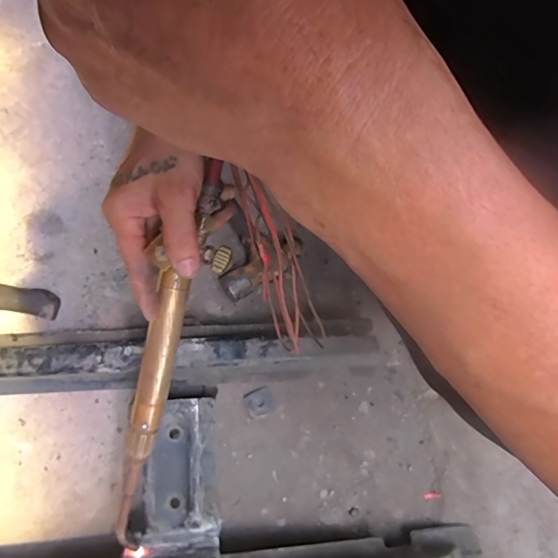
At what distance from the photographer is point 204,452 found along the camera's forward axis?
464 millimetres

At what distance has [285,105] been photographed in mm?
105

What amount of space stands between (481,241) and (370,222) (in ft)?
0.090

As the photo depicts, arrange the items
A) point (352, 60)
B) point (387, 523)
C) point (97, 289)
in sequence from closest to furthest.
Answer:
point (352, 60), point (387, 523), point (97, 289)

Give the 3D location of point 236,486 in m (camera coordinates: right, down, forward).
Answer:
(-0.051, 0.249, 0.528)

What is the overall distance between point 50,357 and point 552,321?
502mm

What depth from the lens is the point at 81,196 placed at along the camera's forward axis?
24.46 inches

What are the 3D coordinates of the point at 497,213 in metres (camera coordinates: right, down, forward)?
(0.052, -0.016, 0.105)

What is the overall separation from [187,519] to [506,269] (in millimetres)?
453

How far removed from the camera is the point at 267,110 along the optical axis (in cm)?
10.8

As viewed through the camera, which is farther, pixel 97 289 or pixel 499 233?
pixel 97 289

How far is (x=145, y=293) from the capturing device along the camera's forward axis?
33.8cm

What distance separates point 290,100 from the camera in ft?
0.341

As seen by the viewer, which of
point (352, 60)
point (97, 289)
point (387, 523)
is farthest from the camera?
point (97, 289)

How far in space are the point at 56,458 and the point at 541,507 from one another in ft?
1.885

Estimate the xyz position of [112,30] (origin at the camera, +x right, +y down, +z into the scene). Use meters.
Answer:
(-0.043, -0.064, 0.113)

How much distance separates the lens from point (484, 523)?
1.675 feet

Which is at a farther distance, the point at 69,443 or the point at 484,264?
the point at 69,443

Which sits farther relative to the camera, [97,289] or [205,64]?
[97,289]

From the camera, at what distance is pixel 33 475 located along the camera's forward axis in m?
0.532

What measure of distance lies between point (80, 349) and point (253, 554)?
0.289 m

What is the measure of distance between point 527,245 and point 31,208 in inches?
26.08

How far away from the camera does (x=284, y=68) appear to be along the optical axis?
0.101m
